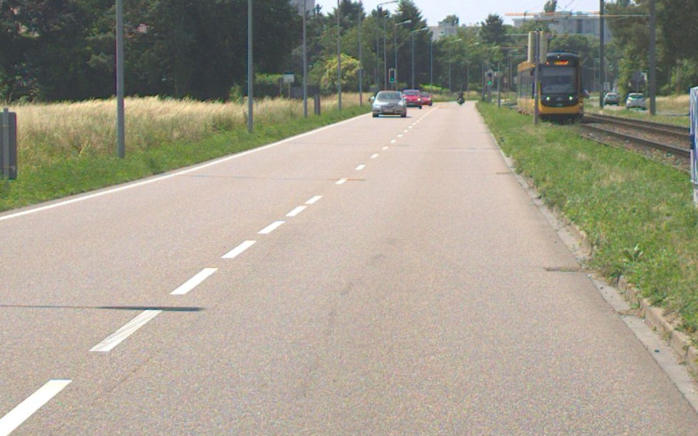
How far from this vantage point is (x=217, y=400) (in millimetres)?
12774

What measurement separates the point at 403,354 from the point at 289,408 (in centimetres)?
267

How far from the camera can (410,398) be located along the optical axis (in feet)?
42.5

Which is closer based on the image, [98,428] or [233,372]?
[98,428]

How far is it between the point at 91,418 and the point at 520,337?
4.83m

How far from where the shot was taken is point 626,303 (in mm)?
19023

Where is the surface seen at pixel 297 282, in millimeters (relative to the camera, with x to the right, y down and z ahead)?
(-426, 529, 20693)

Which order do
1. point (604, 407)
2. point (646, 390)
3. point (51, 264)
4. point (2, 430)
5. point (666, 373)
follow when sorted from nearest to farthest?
point (2, 430), point (604, 407), point (646, 390), point (666, 373), point (51, 264)

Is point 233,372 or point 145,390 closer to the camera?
point 145,390

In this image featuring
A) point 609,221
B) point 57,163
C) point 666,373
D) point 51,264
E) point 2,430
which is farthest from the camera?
point 57,163

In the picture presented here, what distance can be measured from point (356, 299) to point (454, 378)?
5264 mm

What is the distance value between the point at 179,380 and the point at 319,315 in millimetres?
4143

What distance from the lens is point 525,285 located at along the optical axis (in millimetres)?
20585

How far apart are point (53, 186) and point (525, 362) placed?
2349 cm

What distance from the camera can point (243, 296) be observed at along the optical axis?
1947 cm

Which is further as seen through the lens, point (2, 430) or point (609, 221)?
point (609, 221)

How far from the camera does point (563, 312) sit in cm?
1824

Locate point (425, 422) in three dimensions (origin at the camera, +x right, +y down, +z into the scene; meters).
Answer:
(0.37, 0.97, 11.95)

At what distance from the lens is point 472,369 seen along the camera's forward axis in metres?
14.3

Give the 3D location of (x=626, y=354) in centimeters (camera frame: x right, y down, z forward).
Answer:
(169, 83, 1517)

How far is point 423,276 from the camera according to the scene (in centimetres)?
2137

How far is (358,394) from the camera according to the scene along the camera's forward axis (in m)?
13.0

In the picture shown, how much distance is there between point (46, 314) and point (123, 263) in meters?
5.35
